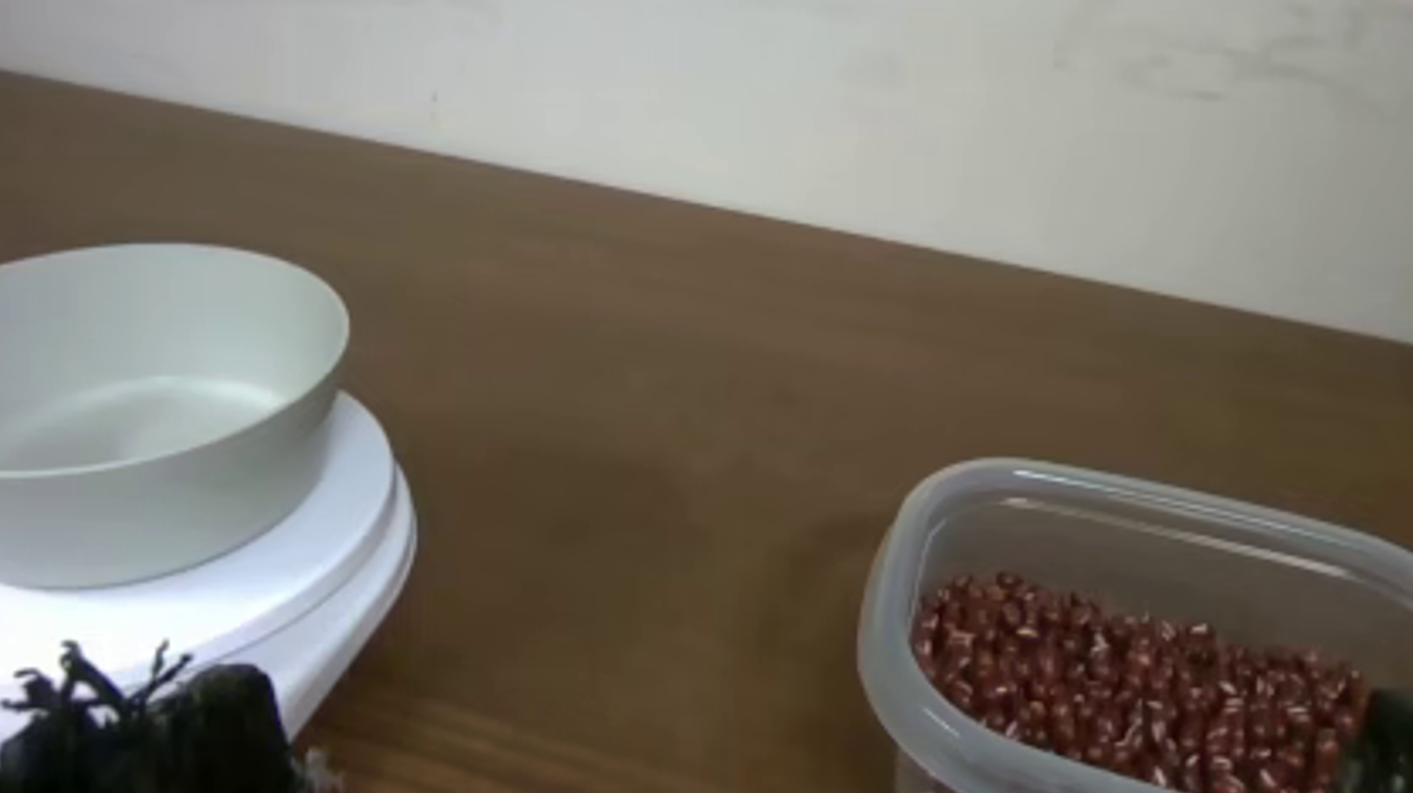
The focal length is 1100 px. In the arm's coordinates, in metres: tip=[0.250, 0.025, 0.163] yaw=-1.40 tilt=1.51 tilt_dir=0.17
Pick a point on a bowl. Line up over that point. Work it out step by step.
Bowl: at (79, 401)
Spot straight below the gripper: below the picture
Offset right in the picture: about -0.218 m
Offset up in the picture: about 0.216 m
Picture right, in the arm's axes = (cos(yaw), sin(yaw)) = (cos(-1.40), sin(-1.40)) = (0.170, -0.985)
Picture up, in the arm's axes = (-sin(yaw), cos(yaw)) = (0.985, 0.170)
Move = offset right * picture right + offset up * picture up = -0.218 * (0.170, -0.985) + 0.216 * (0.985, 0.170) = (0.176, 0.251) m
Goal = tip + move = (0.250, 0.025) + (0.176, 0.251) = (0.426, 0.276) m
Length of the move = sqrt(0.176^2 + 0.251^2) = 0.307 m
Lined up to begin with (within 0.02 m)? 0.307 >= 0.02, so no
